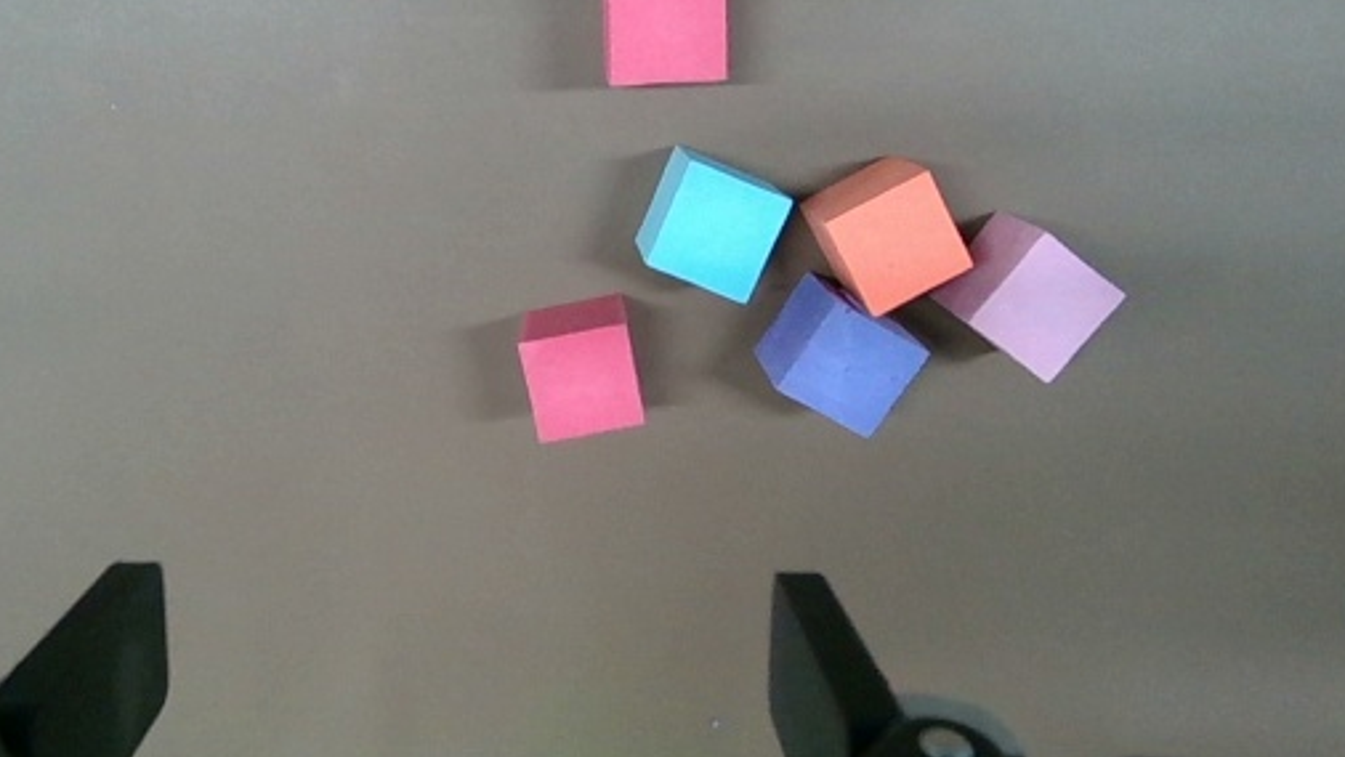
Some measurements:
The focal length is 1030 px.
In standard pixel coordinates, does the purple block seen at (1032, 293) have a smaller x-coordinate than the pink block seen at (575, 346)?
no
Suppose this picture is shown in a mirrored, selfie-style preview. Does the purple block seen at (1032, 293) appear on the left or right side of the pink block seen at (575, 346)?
left
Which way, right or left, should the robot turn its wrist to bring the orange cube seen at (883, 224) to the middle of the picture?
right
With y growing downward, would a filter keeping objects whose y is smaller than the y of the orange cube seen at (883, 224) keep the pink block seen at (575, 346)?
no
